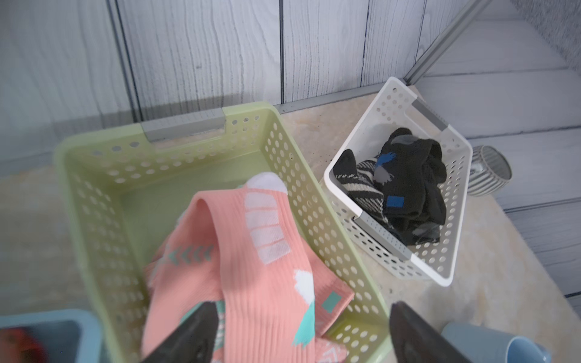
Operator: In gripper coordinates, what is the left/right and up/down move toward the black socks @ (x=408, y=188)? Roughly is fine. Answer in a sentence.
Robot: To line the gripper up with the black socks @ (x=408, y=188) in its own frame, it should move 0.16 m right and 0.04 m down.
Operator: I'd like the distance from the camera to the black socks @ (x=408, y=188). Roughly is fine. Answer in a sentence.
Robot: The camera's distance to the black socks @ (x=408, y=188) comes out to 0.29 m.
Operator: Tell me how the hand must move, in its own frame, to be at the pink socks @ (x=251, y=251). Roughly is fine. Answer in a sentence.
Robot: In the end effector's own frame, reaching the pink socks @ (x=251, y=251) takes a move of 0.04 m left, 0.03 m down and 0.07 m forward.
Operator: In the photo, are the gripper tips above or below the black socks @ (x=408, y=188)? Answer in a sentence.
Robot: In the photo, the gripper tips are below the black socks @ (x=408, y=188).
